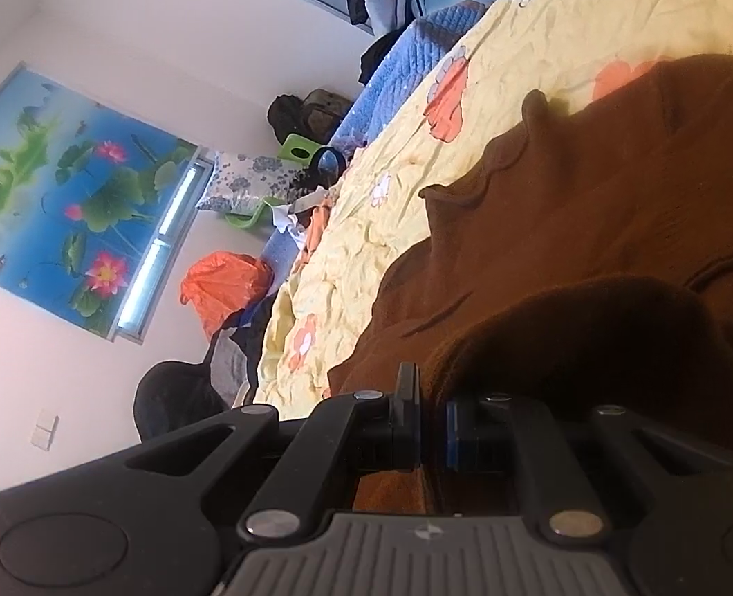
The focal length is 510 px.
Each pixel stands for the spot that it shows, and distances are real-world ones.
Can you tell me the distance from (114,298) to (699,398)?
2.55m

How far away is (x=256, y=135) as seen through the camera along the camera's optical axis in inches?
116.29

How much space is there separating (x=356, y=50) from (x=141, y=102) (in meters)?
1.31

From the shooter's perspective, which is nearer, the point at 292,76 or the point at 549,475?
the point at 549,475

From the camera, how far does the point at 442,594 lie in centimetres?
4.9

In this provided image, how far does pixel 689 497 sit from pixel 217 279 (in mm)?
1766

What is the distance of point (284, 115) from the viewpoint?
2.90 m

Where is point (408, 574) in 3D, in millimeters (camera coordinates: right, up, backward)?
(4, -31, -52)

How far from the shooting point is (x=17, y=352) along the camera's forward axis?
198.0 centimetres

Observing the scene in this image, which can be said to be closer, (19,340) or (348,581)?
(348,581)

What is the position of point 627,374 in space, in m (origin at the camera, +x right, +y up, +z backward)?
(0.071, -0.022, -0.128)

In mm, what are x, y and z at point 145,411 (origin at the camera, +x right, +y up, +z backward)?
(-524, -272, -1119)

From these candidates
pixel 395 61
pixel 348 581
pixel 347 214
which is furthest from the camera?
pixel 395 61

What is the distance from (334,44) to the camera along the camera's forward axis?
8.493 feet

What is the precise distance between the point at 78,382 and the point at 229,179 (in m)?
1.29

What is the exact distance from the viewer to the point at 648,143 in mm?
219

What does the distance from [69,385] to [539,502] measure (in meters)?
2.47

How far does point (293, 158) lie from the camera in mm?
2783

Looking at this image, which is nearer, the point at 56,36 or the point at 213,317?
the point at 213,317

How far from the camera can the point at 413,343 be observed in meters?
0.38

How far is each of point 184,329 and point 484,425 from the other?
250.8 cm

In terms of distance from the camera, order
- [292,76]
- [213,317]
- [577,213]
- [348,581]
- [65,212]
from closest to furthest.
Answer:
[348,581] < [577,213] < [213,317] < [65,212] < [292,76]

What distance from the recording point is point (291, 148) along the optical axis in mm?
2761
